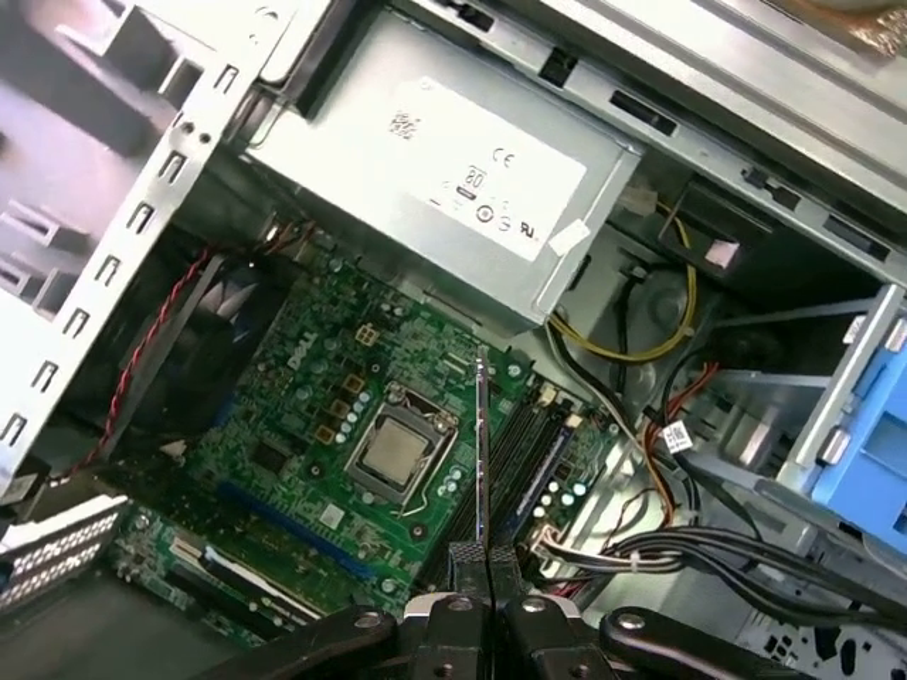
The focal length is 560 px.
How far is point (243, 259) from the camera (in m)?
0.244
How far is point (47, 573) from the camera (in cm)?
29.5
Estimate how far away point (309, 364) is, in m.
0.355
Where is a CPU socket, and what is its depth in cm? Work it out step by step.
Pixel: (411, 432)
Edges: (377, 495), (427, 401)
Size in pixels = √((427 − 377)² + (495 − 401)²) = 106 px
Actual size ≈ 6.6 cm
Distance = focal length × actual size / size in pixels = 560 × 6.6 / 106 = 34.9 cm
